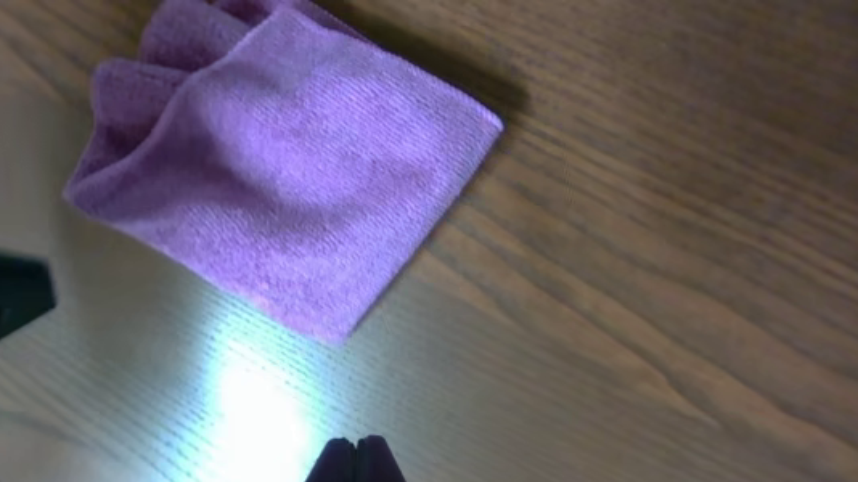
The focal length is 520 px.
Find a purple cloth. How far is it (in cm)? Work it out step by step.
Location: (283, 155)
Opposite edges: (116, 59), (421, 240)
Size in pixels = √((421 - 116)² + (240 - 59)²) = 355 px
Actual size ≈ 15.7 cm
Distance = focal length × actual size / size in pixels = 520 × 15.7 / 355 = 23.0 cm
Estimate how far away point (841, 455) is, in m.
0.232
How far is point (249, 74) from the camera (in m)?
0.222
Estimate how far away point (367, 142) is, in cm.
21.7
